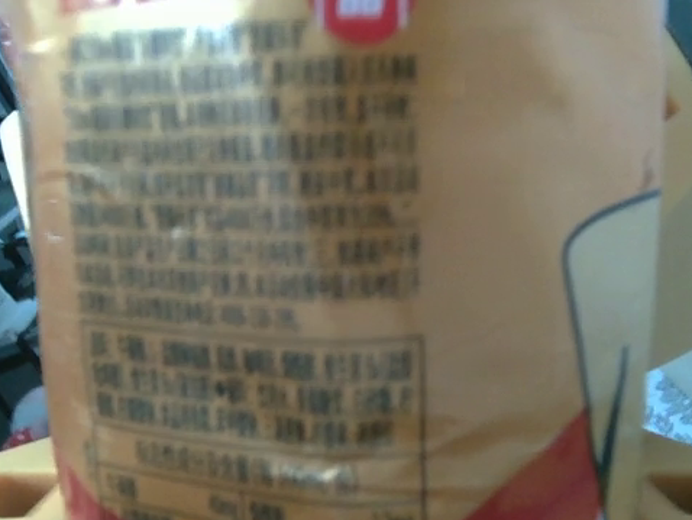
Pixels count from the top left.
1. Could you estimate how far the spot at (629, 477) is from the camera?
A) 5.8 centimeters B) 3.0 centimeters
A
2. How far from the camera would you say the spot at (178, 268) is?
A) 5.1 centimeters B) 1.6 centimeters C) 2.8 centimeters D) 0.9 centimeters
A
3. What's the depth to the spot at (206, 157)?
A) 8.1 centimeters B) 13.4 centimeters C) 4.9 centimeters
C
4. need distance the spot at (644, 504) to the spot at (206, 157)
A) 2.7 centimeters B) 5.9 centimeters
B
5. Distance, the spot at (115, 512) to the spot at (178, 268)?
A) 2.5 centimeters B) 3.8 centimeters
A
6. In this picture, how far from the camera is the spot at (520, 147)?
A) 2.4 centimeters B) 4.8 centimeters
B
